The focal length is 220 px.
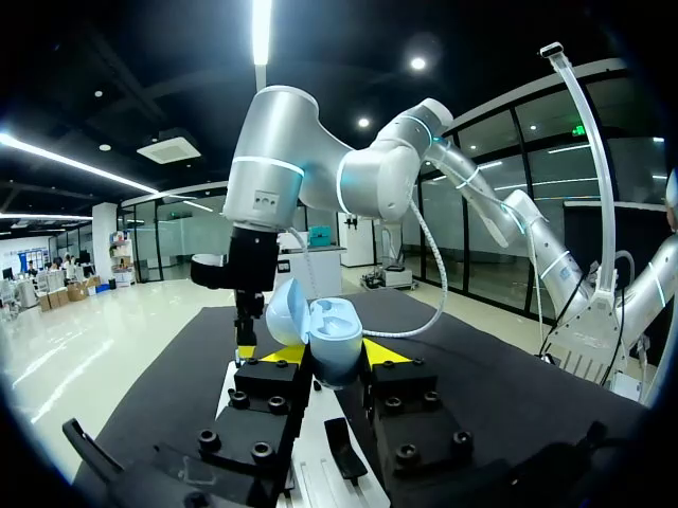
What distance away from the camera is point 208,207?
4713 millimetres

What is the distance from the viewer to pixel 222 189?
4824 mm

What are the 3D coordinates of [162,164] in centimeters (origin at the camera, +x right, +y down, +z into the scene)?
(-368.7, -191.5, 315.6)

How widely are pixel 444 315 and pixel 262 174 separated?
0.507 m

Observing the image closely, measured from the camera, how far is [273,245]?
274 millimetres

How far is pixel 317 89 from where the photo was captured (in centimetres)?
223.6

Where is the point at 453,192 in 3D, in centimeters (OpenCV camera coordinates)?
(157.1, -93.1, 278.1)

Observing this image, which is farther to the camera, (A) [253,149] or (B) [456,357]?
(B) [456,357]

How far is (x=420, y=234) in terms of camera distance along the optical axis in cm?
355.2

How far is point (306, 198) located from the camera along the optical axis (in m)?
0.309

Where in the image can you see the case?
(323, 341)

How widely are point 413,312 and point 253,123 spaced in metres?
0.535

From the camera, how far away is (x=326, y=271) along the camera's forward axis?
2.619m

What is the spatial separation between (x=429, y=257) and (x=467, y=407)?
340.9 cm

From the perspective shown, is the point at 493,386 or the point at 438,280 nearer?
the point at 493,386

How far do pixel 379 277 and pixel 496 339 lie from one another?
2803mm

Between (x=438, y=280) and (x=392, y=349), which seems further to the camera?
(x=438, y=280)

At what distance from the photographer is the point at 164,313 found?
2184 millimetres
